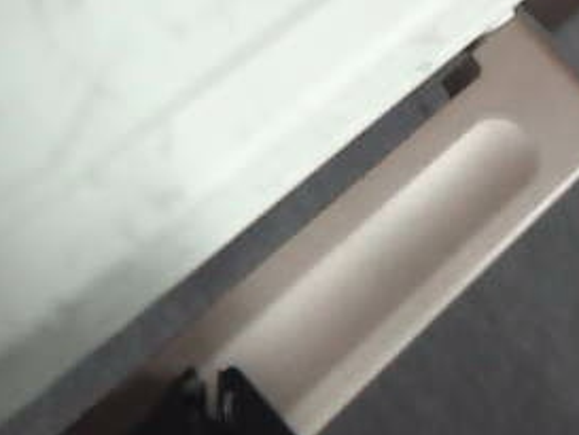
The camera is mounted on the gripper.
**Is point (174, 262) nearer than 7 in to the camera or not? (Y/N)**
Y.

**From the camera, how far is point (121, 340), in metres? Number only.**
0.124

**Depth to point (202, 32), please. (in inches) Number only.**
5.0

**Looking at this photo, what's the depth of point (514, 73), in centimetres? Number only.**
15.3

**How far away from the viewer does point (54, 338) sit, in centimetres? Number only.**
11.5

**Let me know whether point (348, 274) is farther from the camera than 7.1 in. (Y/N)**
N.

